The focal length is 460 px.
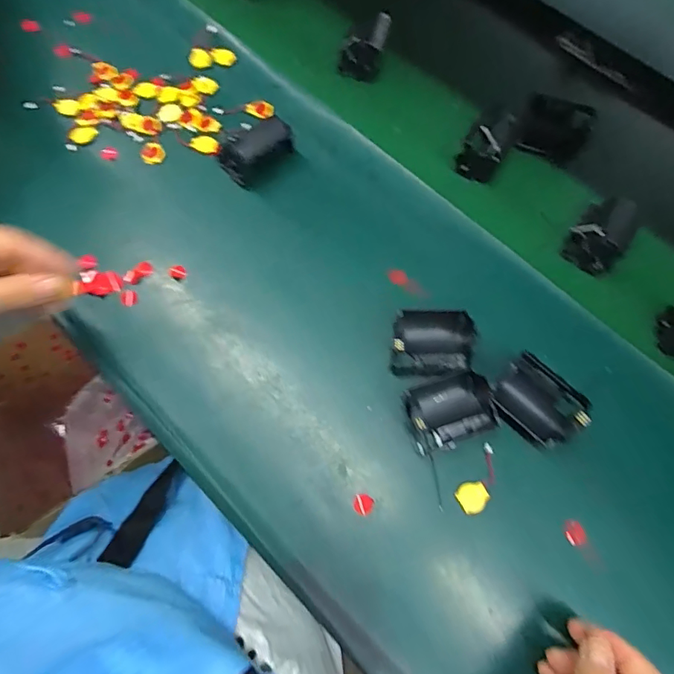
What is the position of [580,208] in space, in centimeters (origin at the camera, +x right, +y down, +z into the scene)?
(25.6, -13.5, 48.3)

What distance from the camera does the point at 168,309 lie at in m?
0.437

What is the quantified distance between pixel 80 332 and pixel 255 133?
25.4 cm

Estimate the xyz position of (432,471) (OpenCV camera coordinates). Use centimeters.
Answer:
(7.9, 11.1, 38.0)

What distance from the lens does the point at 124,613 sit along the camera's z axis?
24.9 cm

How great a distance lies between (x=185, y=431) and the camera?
1.294 feet

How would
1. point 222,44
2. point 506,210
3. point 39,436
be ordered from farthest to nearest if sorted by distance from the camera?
point 39,436 → point 222,44 → point 506,210

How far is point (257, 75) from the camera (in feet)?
1.734

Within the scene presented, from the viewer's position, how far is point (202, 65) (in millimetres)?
535

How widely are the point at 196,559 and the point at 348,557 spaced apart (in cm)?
14.0

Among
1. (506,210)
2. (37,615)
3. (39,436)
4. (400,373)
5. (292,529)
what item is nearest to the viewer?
(37,615)

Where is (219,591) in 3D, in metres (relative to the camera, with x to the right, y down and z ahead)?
(-0.097, 0.210, 0.379)

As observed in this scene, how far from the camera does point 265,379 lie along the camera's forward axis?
0.419 meters

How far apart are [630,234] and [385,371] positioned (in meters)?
0.281

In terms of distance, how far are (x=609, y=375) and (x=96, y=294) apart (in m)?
0.481

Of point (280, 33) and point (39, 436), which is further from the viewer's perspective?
point (39, 436)

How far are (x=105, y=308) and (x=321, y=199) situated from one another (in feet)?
0.779

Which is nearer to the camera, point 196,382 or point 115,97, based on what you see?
point 196,382

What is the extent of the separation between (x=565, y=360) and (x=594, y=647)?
223 millimetres

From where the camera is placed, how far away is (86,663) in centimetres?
21.3

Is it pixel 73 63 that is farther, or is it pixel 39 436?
pixel 39 436

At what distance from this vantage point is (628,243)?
1.477 ft

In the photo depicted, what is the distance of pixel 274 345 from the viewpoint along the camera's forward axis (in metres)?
0.433
